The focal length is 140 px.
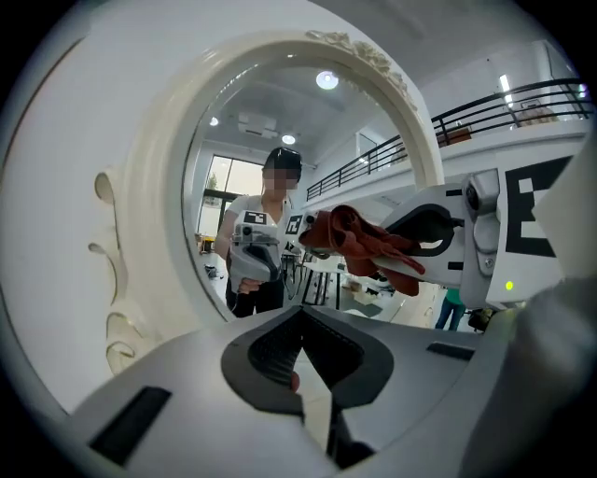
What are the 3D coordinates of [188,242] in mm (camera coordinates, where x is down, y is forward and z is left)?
(4, 111, 102)

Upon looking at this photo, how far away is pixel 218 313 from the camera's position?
0.412 feet

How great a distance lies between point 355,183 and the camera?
339.0 centimetres

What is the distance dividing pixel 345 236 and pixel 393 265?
5.8cm

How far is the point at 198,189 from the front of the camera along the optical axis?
489.6 centimetres

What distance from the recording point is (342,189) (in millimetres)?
3944

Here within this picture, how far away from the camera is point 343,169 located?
14.563 ft

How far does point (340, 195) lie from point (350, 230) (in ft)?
14.186

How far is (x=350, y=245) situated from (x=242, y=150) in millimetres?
7158

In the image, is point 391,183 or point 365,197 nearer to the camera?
point 391,183

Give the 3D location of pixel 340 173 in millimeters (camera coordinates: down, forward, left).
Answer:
(-2257, 4568, -1443)

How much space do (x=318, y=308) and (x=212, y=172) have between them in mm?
6945

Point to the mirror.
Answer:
(271, 122)

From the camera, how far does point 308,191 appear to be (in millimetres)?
6658

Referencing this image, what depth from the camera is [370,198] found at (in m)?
3.199

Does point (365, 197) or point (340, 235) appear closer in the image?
point (340, 235)

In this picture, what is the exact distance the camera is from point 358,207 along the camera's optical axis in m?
4.202

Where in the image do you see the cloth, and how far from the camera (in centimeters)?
(364, 247), 11.9 centimeters

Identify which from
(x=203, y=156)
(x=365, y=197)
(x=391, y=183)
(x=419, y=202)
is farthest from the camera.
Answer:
(x=203, y=156)
